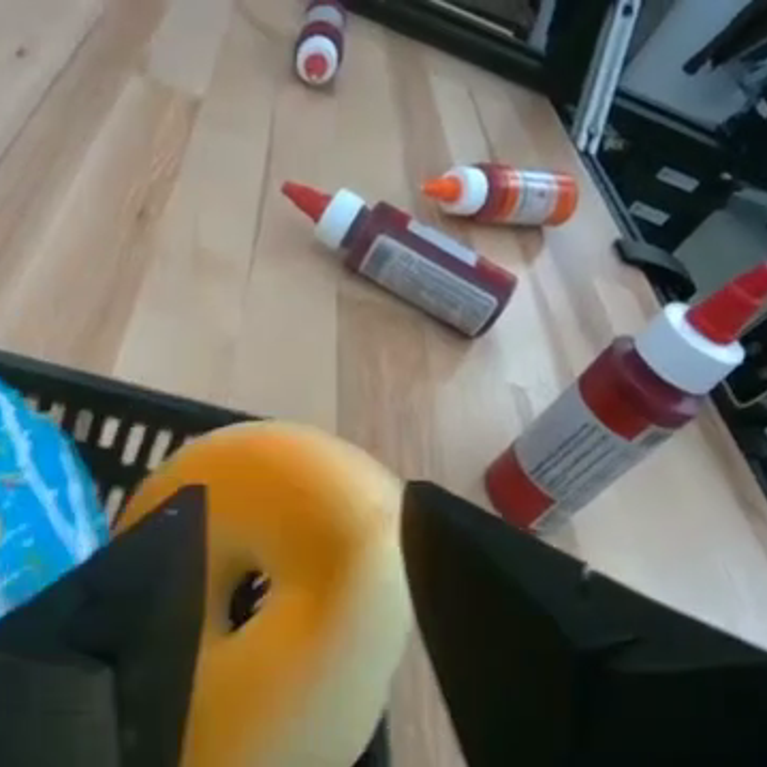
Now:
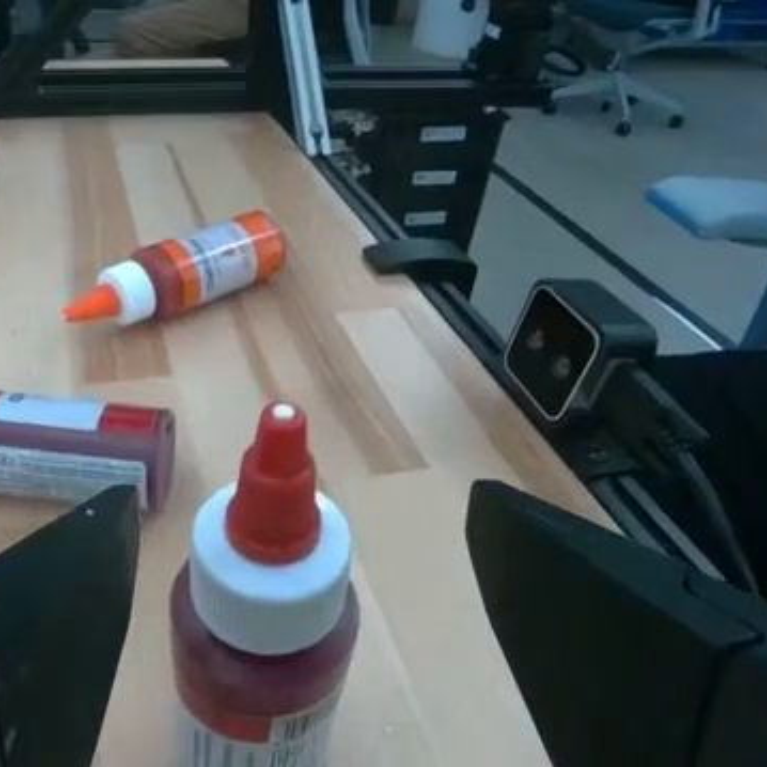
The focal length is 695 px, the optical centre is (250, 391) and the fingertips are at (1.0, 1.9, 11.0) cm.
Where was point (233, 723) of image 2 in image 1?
[624, 421]
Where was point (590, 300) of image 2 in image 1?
out of view
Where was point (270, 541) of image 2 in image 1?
[721, 328]
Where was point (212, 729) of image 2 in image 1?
[602, 424]
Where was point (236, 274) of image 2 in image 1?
[536, 212]
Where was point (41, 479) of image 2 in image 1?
[424, 281]
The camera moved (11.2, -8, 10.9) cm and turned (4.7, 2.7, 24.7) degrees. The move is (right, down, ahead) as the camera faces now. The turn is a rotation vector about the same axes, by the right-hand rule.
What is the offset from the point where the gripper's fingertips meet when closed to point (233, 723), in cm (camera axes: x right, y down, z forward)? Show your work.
Match in image 1: (624, 421)
Lens distortion: small
Without the rotation = (624, 421) rotated by (-4.7, -2.7, -24.7) degrees = (574, 327)
Parallax in y = 327 − 723 = -396 px
Pixels from centre = 327 − 391 = -64 px
Depth = (focal length × move down − pixels from centre × move ahead) / parallax = (695 × (-8) − (-64) × 10.9) / (-396) = (-5560 − (-697.6)) / (-396) = -4862.4 / (-396) = 12.3 cm
Right of the camera = (x − centre x) × depth / focal length = (233 − 250) × 12.3 / 695 = -0.3 cm
Down from the camera = (y − centre y) × depth / focal length = (723 − 391) × 12.3 / 695 = 5.9 cm
From the fingertips = (right, down, depth) − fingertips = (-0.3, 5.9, 12.3) − (1.0, 1.9, 11.0) = (-1.3, 4.0, 1.3) cm
If I closed now, would that point be between the fingertips? no
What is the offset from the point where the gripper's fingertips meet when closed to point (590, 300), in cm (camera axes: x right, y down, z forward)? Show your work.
Match in image 1: out of view, so can't triangulate
Estimated depth ≈ 26.9 cm
Right of the camera ≈ 13.3 cm
Down from the camera ≈ -3.6 cm
From the fingertips = (right, down, depth) − fingertips = (13.3, -3.6, 26.9) − (1.0, 1.9, 11.0) = (12.3, -5.5, 15.9) cm
If I closed now, would that point be between the fingertips? no
